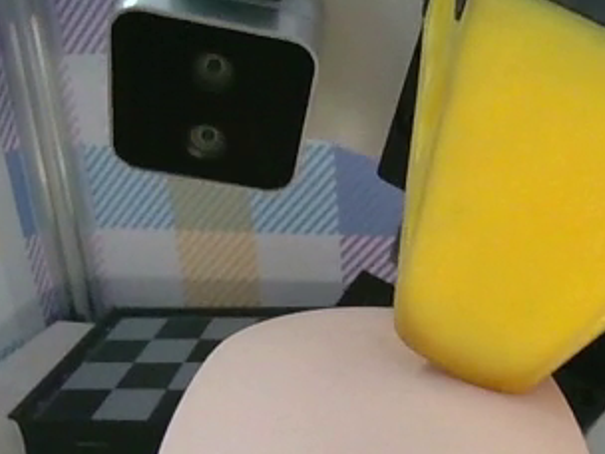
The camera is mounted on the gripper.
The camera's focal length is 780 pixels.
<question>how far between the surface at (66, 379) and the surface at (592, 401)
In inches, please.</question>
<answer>Somewhere around 19.1 in.</answer>
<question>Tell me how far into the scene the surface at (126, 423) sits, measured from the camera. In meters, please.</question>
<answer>The surface at (126, 423) sits about 0.522 m away.</answer>
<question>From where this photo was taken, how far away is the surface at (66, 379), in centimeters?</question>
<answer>Close to 58.9 cm.</answer>
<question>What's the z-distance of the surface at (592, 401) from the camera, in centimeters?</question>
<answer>That's 17.3 cm.</answer>
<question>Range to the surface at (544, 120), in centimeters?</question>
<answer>Roughly 7.3 cm from the viewpoint.</answer>
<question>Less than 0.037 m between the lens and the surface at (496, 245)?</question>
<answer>No.</answer>
